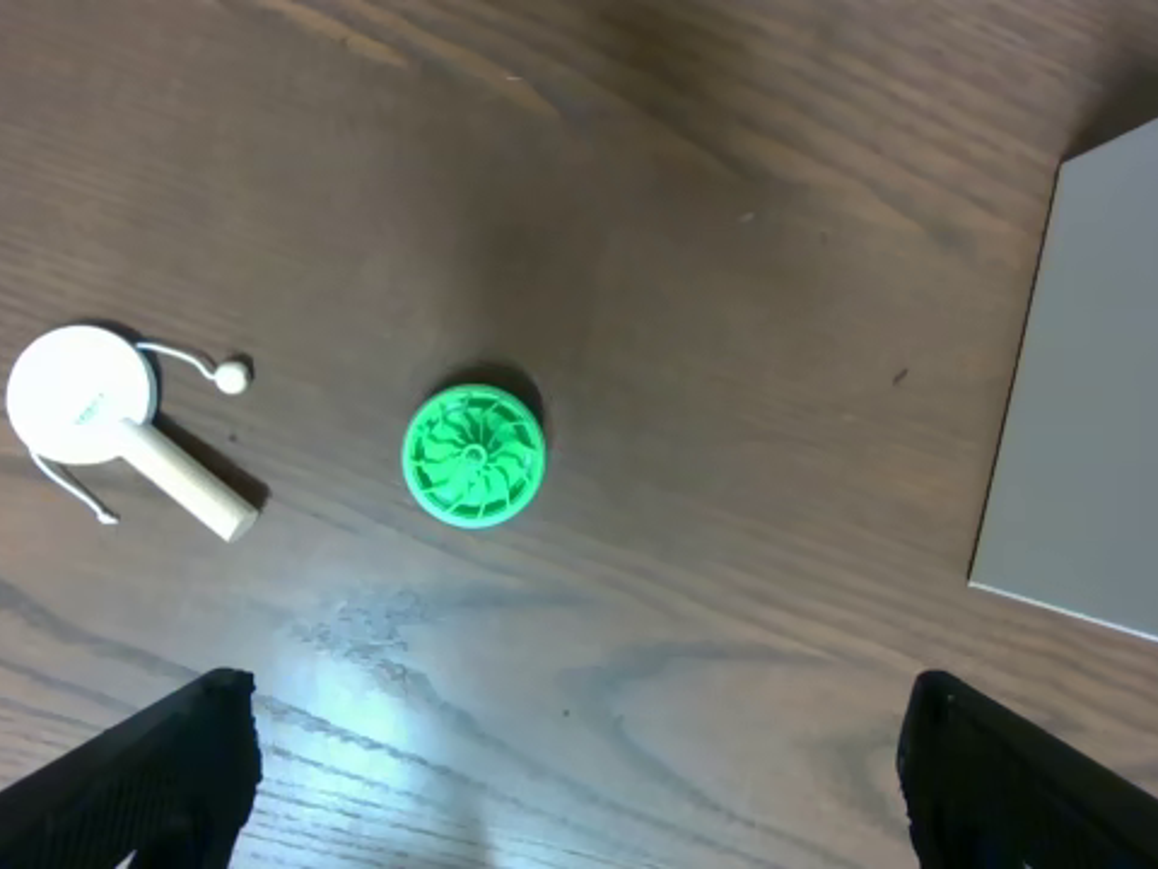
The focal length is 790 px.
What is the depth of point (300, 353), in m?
0.302
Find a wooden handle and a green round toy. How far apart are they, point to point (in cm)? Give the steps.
Wooden handle: pixel (153, 455), depth ≈ 28.2 cm
Green round toy: pixel (474, 450), depth ≈ 28.2 cm
Offset across the image ≈ 11.6 cm
Depth offset = 28.2 - 28.2 = 0.0 cm
Total distance = sqrt(offset across the image^2 + depth offset^2) = sqrt(11.6^2 + 0.0^2) = 11.6 cm
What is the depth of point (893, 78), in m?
0.328
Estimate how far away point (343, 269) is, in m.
0.303
